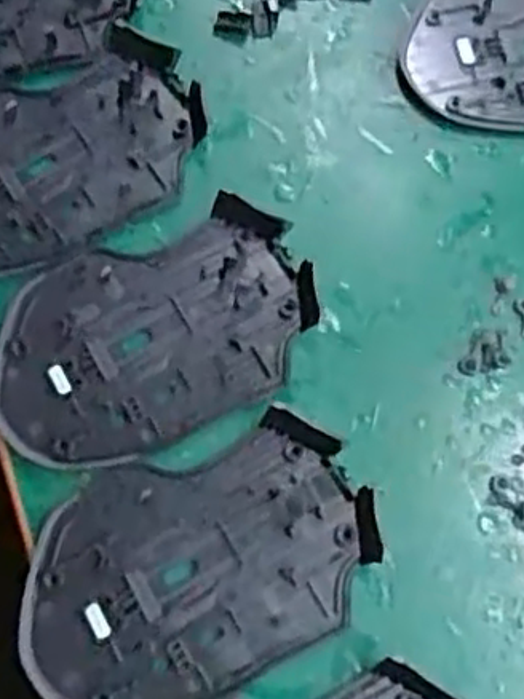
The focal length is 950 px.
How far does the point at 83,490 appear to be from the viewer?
31.9 cm

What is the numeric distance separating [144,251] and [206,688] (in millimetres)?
146

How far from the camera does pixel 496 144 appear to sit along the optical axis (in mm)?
362

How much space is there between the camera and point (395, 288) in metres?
0.344

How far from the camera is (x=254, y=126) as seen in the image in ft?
1.177

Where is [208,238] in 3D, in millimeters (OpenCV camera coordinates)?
(-19, -40, 343)

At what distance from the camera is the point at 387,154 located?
360 millimetres

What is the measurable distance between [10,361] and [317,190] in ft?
0.421

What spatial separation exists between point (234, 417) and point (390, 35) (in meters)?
0.166

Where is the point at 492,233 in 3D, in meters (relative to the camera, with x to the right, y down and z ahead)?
(0.083, -0.043, 0.353)

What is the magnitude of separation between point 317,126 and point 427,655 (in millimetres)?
189

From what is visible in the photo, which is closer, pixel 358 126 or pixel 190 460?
pixel 190 460

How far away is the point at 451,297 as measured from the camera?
34.4 centimetres

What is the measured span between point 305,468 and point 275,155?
0.118 m

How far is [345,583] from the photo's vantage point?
315 millimetres

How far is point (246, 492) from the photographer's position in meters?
0.320

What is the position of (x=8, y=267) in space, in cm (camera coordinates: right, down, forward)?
(-9.1, -2.9, 33.7)

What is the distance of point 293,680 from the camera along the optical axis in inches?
12.11

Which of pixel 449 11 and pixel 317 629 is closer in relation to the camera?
pixel 317 629

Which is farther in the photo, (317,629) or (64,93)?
(64,93)
